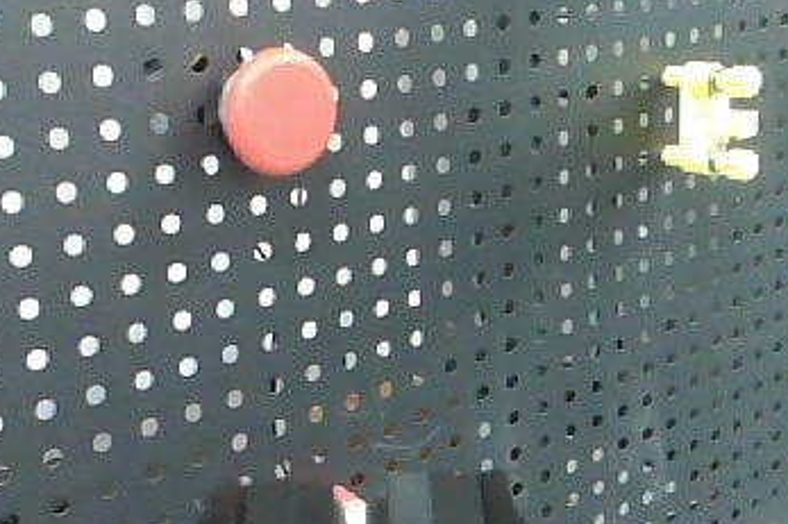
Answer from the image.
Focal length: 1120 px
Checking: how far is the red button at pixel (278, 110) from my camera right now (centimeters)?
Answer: Depth: 33.0 cm.
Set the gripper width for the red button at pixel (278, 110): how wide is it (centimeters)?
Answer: Looks like 3.8 cm.
